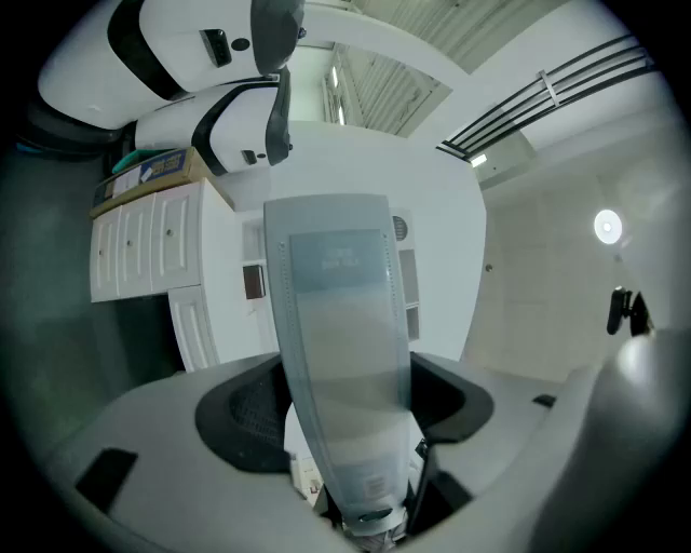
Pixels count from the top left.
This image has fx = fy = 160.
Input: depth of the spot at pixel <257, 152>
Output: I'd estimate 27.9 inches.
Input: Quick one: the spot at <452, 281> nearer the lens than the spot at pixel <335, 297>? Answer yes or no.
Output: No
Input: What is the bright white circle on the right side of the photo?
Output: It is a round light that is switched on.
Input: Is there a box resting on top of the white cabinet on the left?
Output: Yes, a box is resting on top of the white cabinet.
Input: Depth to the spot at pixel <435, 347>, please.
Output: The spot at pixel <435, 347> sits about 58.8 inches away.
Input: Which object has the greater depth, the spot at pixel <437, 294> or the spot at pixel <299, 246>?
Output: the spot at pixel <437, 294>
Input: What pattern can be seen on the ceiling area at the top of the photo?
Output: Parallel lines or ridges
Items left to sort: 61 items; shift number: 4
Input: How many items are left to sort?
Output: There are 61 items left to sort.
